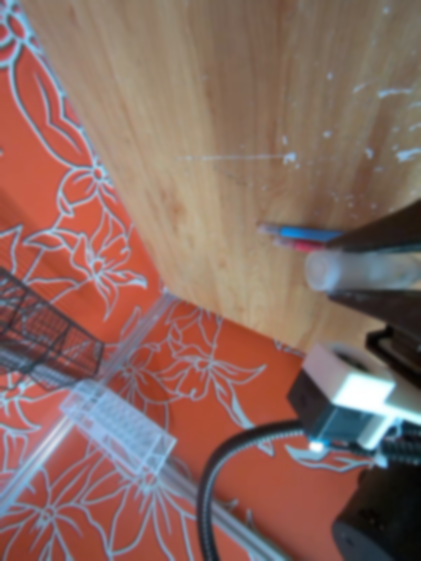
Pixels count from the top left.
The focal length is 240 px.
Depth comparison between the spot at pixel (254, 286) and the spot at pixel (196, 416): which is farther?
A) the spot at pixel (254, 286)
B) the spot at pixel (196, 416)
B) the spot at pixel (196, 416)
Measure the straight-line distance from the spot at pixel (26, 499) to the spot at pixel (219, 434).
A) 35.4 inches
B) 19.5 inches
B) 19.5 inches
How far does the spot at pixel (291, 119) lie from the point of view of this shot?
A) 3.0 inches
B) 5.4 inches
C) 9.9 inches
C) 9.9 inches
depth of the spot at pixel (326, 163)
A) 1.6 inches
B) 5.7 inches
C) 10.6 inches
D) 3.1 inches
C) 10.6 inches
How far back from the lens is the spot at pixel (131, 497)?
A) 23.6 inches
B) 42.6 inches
A) 23.6 inches
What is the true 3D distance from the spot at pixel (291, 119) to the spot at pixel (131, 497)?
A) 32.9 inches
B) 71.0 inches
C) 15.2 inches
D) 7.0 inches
A) 32.9 inches
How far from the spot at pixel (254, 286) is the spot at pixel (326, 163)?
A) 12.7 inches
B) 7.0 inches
A) 12.7 inches
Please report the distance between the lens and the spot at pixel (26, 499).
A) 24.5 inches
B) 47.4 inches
A) 24.5 inches
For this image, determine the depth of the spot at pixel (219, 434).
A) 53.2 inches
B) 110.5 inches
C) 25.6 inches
C) 25.6 inches
